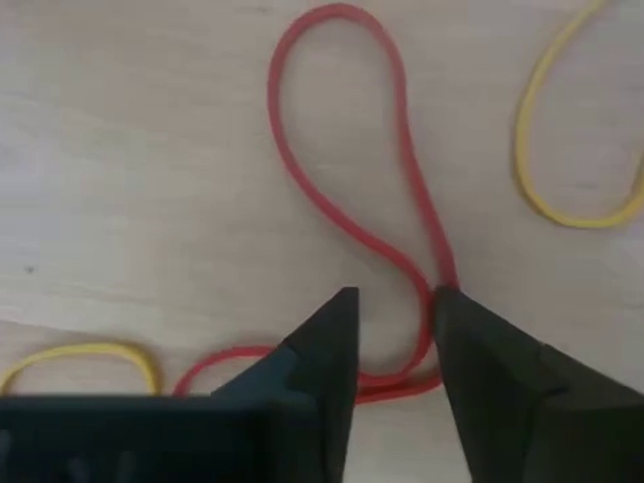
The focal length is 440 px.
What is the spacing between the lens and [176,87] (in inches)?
3.66

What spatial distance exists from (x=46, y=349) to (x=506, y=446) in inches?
4.02

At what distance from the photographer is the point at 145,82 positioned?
0.093 m

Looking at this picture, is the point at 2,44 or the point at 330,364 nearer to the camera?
the point at 330,364

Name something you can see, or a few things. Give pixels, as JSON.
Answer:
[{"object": "red rubber band", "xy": [334, 128]}]

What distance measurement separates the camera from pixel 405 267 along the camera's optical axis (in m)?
0.096

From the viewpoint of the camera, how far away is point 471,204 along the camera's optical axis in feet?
0.303

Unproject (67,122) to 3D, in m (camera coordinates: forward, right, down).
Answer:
(0.097, -0.054, -0.025)

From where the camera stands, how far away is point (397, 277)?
0.097 meters

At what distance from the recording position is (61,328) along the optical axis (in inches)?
4.15

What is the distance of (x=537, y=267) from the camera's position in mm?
94

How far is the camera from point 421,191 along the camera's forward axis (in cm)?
9.3

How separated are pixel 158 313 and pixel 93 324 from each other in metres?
0.016

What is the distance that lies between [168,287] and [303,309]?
1.22 inches

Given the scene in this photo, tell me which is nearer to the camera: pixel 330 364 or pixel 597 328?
pixel 330 364

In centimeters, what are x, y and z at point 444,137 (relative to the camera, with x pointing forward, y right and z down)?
(9.0, 2.6, -2.2)

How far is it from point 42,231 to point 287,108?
2.43 inches
